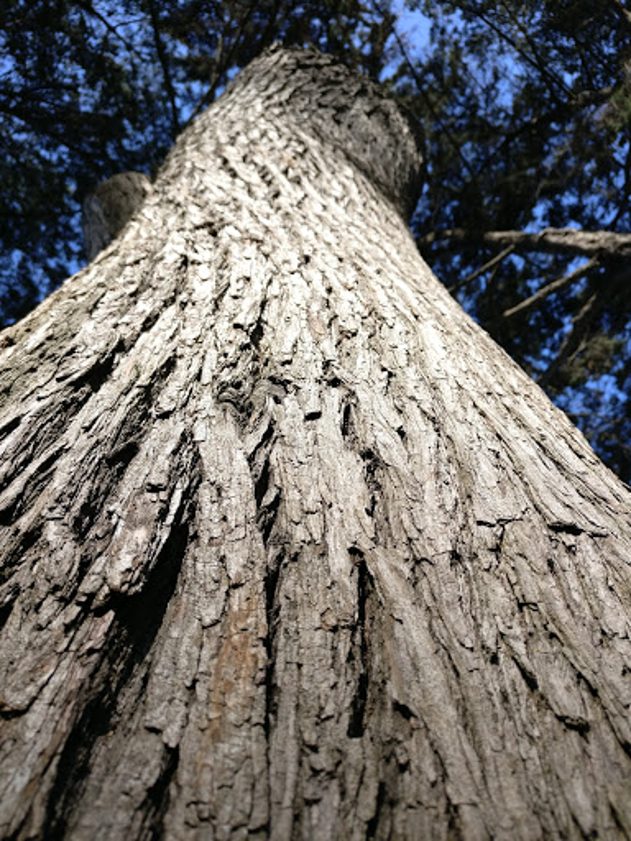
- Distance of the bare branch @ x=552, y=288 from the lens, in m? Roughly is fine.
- 4.68 meters
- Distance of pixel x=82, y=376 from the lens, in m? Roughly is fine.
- 2.13 meters
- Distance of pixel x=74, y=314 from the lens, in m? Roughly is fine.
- 2.34 meters
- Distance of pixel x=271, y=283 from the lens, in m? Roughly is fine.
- 2.49 meters
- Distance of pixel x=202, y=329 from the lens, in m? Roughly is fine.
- 2.31 meters
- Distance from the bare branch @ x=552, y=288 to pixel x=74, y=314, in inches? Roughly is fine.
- 131 inches
